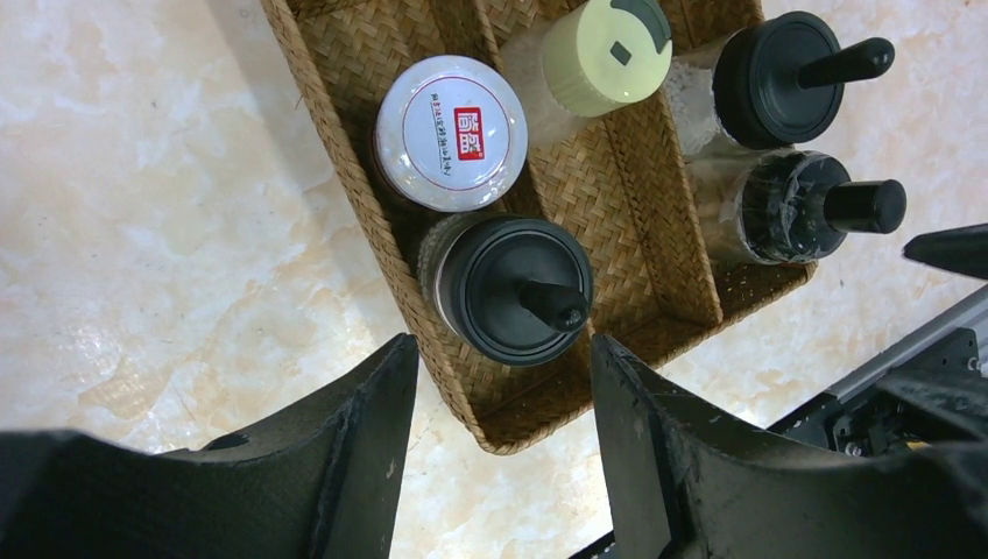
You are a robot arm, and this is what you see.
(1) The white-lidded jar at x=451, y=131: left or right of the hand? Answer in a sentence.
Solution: With the gripper as reference, the white-lidded jar at x=451, y=131 sits to the left.
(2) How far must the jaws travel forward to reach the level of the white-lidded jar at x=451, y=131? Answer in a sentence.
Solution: Moving straight along its axis, the tool tip reaches the level of the white-lidded jar at x=451, y=131 after 0.092 meters.
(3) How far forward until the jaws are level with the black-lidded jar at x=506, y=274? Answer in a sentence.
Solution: Looking down the gripper's axis, the fingertips are behind the black-lidded jar at x=506, y=274 by 0.049 meters.
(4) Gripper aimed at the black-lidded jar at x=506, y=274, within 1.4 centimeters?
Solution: no
